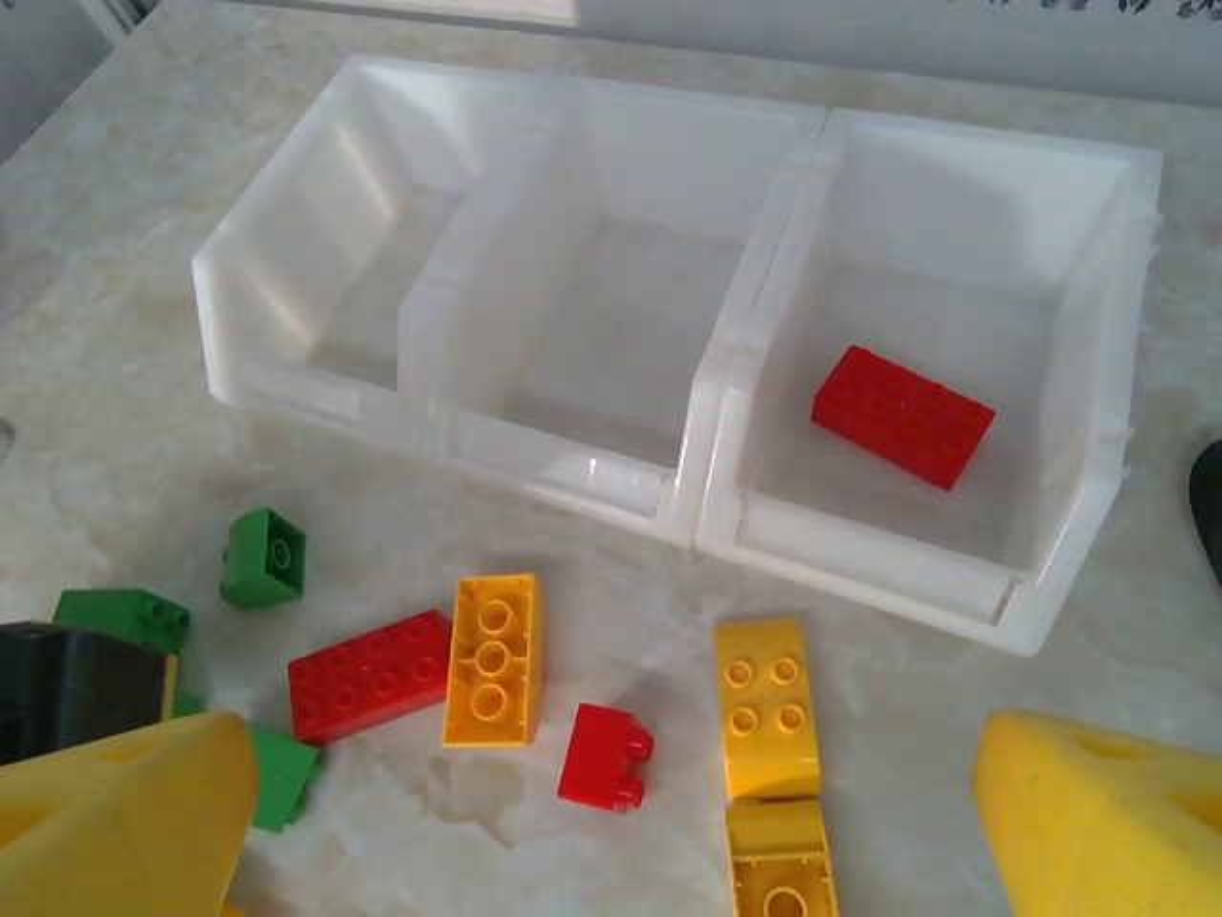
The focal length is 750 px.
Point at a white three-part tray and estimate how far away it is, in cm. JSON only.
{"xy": [575, 291], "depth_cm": 38.0}
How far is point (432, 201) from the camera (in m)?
0.428
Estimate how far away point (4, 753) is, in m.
0.201
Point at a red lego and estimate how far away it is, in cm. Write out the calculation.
Location: (875, 402)
Opposite edges: (828, 379), (975, 452)
Apparent size = √((975 - 828)² + (452 - 379)²) = 164 px
True size ≈ 6.3 cm
Distance = focal length · true size / apparent size = 750 · 6.3 / 164 = 28.8 cm
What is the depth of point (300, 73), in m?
0.517
